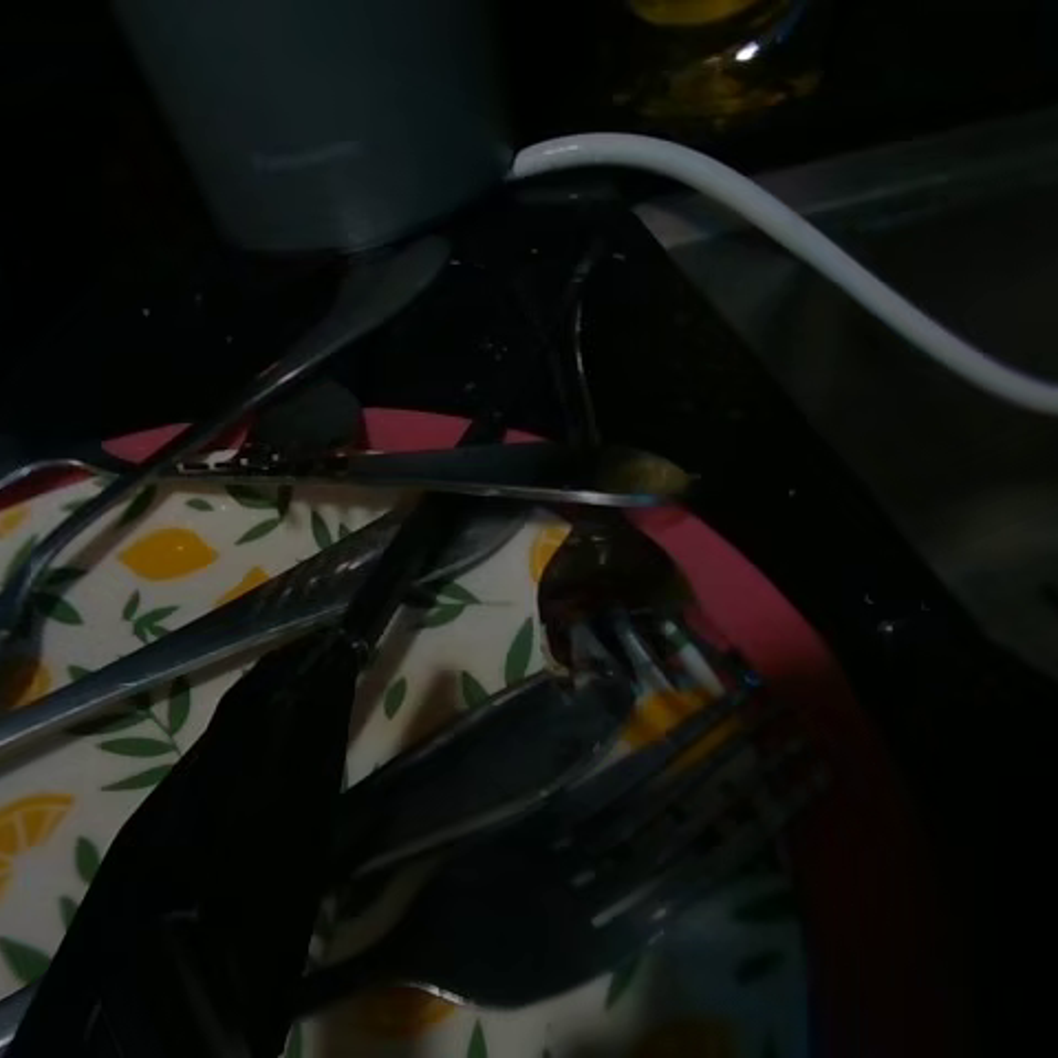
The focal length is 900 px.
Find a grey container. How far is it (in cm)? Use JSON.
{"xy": [318, 113], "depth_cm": 25.1}
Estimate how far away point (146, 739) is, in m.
0.13
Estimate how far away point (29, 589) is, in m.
0.15
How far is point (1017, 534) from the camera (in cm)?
42.2
